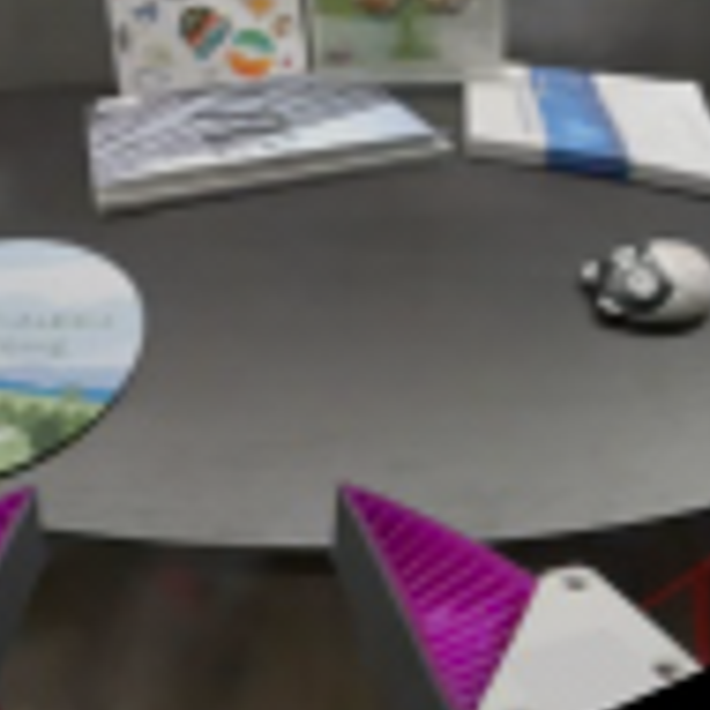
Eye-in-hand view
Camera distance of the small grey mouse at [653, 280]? The small grey mouse at [653, 280] sits about 38.5cm away.
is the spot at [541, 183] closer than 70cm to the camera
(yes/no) yes
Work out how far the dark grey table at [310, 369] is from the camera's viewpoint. The depth is 35.5cm.
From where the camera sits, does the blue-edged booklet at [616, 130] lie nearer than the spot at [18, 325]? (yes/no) no
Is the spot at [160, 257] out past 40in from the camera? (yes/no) no
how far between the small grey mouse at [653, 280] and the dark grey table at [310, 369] Around 22.5cm.
